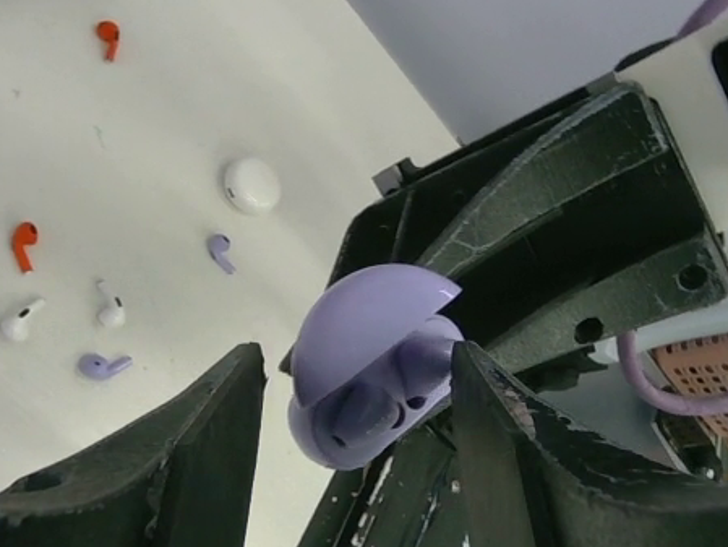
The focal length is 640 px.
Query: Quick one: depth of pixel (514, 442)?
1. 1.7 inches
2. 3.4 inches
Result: 2. 3.4 inches
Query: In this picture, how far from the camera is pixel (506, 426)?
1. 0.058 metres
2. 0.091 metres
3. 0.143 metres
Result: 2. 0.091 metres
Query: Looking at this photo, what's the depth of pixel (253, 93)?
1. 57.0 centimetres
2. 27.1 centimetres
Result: 1. 57.0 centimetres
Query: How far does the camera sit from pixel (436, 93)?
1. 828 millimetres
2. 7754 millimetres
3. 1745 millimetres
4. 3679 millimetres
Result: 1. 828 millimetres
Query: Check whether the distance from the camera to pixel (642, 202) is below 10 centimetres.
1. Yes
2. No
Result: 2. No
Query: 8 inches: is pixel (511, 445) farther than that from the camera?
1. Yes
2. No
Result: 2. No
